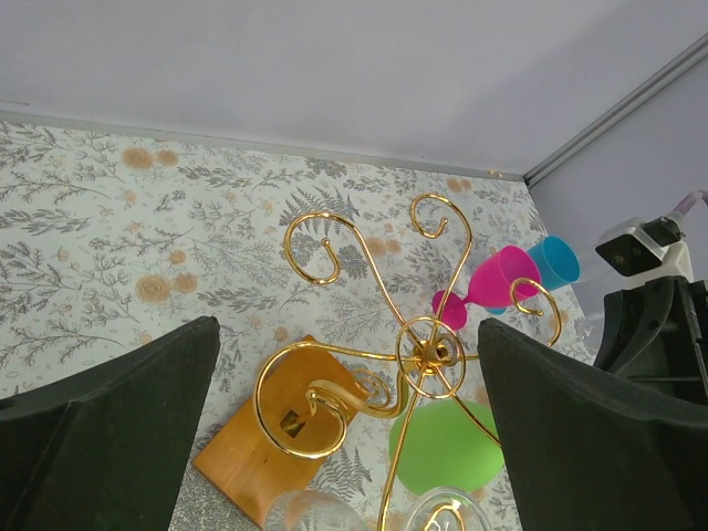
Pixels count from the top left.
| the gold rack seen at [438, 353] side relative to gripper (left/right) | right |
